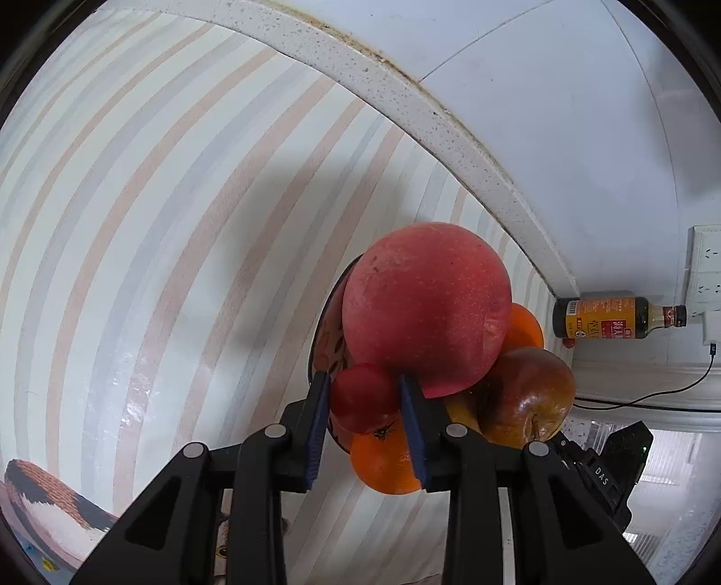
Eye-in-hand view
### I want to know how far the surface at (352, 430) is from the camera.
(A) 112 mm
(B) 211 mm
A

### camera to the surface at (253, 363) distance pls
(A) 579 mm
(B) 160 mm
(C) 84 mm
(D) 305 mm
B

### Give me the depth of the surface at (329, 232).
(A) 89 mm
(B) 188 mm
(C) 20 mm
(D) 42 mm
B

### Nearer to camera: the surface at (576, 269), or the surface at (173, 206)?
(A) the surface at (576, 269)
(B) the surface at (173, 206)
B

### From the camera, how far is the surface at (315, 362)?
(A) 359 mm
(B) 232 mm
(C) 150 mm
C

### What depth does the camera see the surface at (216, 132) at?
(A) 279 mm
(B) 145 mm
B

